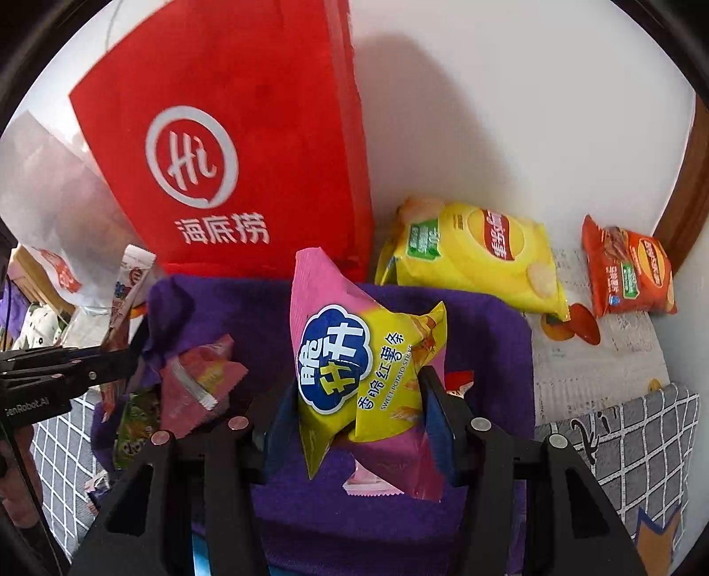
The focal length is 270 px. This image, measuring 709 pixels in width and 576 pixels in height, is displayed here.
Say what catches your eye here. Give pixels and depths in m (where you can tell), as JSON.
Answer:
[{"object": "yellow chips bag", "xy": [479, 257], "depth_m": 0.216}, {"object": "green packet", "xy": [137, 425]}, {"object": "orange chips bag", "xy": [629, 265]}, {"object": "purple cloth", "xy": [492, 336], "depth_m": 0.187}, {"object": "stick packet", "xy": [131, 278], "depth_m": 0.130}]

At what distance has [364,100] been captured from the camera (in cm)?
20.3

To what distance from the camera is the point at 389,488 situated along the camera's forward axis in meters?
0.131

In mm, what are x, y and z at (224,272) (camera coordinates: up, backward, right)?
(27, -231, -126)

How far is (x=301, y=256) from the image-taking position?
127 millimetres

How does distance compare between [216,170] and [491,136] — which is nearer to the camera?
[216,170]

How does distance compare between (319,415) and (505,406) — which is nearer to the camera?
(319,415)

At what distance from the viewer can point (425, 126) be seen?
0.712ft

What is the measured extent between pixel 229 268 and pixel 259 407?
0.177 meters

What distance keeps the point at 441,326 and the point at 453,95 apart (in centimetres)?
21.7

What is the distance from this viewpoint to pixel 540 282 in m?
0.209

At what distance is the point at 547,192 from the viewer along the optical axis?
242mm

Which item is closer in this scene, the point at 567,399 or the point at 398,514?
the point at 398,514

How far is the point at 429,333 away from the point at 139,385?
26.6cm

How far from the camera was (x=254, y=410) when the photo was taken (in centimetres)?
8.2

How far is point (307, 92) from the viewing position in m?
0.104

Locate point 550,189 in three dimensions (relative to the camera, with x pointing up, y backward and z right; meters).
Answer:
(0.128, -0.238, 0.218)

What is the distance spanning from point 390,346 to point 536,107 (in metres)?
0.275
